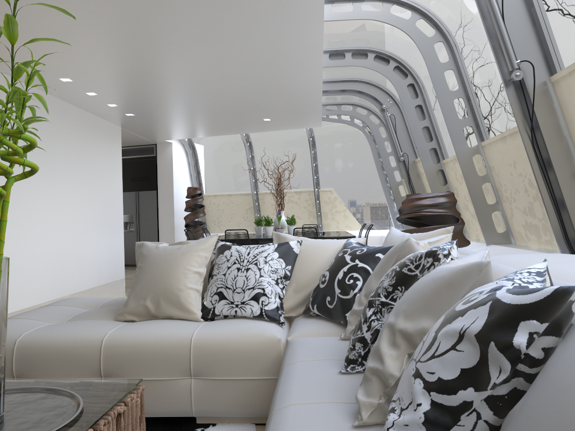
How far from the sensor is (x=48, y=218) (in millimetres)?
6925

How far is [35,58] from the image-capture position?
18.1 feet

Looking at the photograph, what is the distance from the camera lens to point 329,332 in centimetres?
249

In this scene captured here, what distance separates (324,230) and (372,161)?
203 cm

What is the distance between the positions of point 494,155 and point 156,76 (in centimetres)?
414

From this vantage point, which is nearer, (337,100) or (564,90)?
(564,90)

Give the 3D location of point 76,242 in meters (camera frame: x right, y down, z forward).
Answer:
(-3.27, 0.41, 7.70)

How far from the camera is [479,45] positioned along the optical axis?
14.3 ft

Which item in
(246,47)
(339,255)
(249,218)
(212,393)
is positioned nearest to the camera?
(212,393)

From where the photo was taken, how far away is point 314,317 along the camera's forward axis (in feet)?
9.10

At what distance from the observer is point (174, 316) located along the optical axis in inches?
111

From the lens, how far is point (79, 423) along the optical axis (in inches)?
60.9

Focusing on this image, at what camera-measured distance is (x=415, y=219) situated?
4579 millimetres

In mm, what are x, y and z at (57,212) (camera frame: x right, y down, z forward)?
(-3316, -45, 7181)

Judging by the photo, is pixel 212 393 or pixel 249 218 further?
pixel 249 218

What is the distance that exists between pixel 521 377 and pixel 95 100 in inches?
302

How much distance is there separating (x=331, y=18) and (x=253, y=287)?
3329 mm

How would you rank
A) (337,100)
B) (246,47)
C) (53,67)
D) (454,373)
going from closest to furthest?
(454,373) → (246,47) → (53,67) → (337,100)

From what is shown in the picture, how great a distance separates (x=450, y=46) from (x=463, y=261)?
4008 millimetres

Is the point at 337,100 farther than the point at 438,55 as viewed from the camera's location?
Yes

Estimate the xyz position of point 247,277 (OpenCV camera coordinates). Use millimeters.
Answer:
(-224, 351, 2815)

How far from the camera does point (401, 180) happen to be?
375 inches

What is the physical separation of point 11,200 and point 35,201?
0.51 metres
